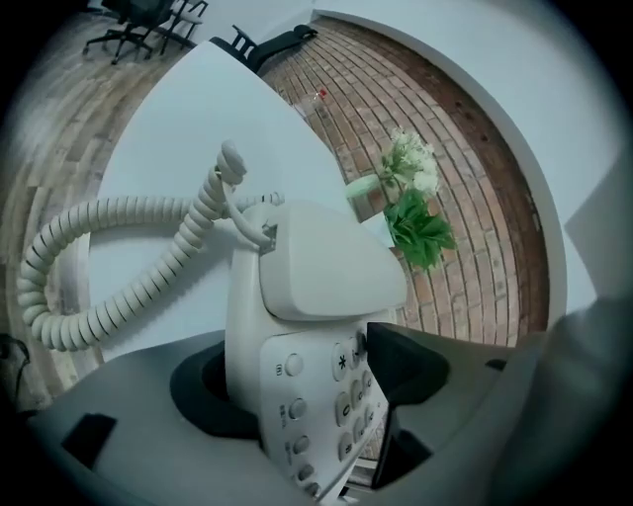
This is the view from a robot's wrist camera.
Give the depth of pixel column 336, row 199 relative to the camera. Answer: Around 37.3 centimetres.
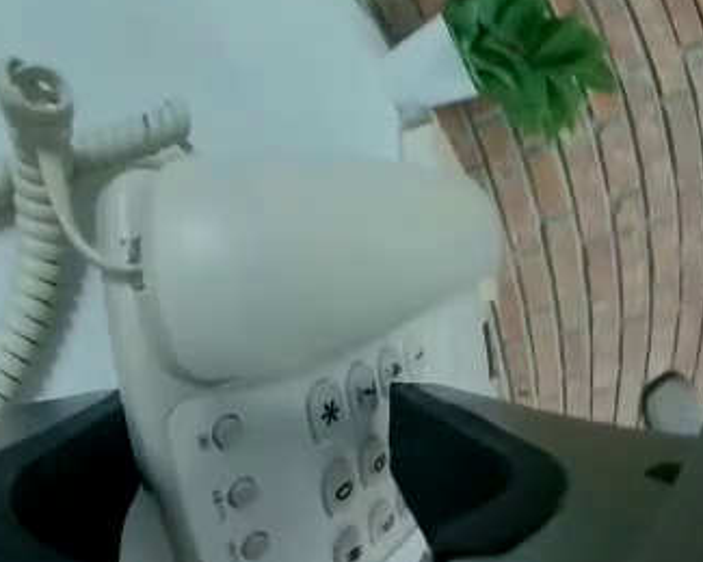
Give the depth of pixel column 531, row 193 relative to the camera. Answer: Around 52.7 centimetres.
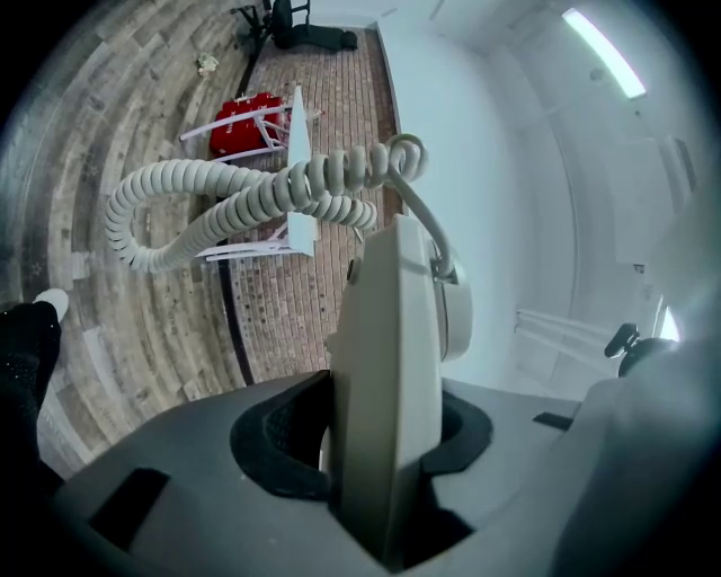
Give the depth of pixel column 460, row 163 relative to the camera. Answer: Around 113.2 centimetres.
